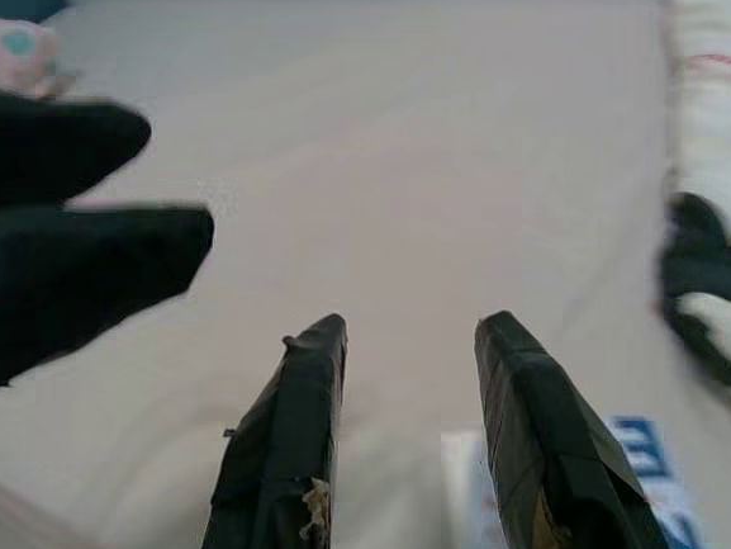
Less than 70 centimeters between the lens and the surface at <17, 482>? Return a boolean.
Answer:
True
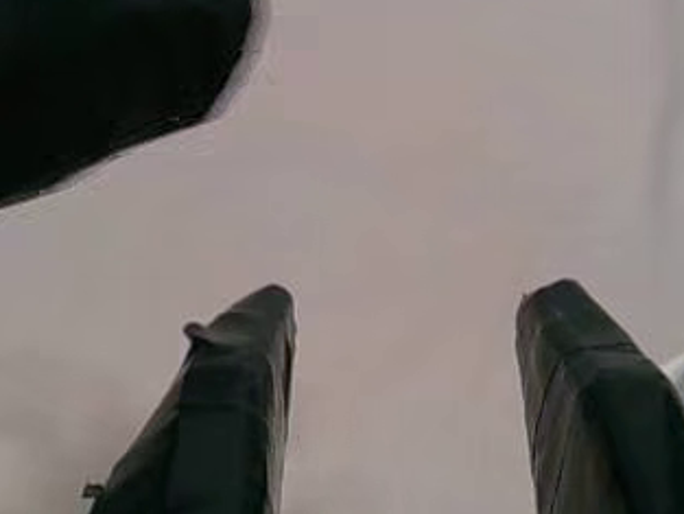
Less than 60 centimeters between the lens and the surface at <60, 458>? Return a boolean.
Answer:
True
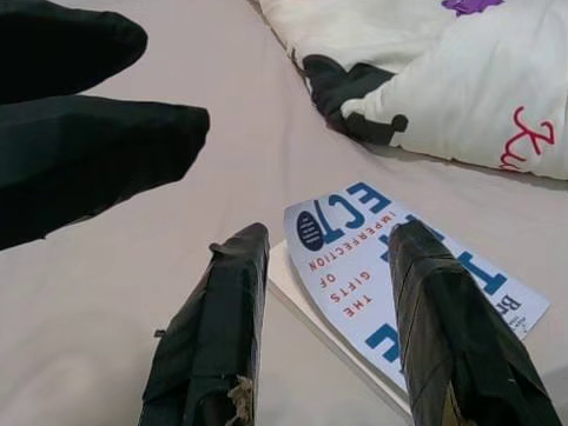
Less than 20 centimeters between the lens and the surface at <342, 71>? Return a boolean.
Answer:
False
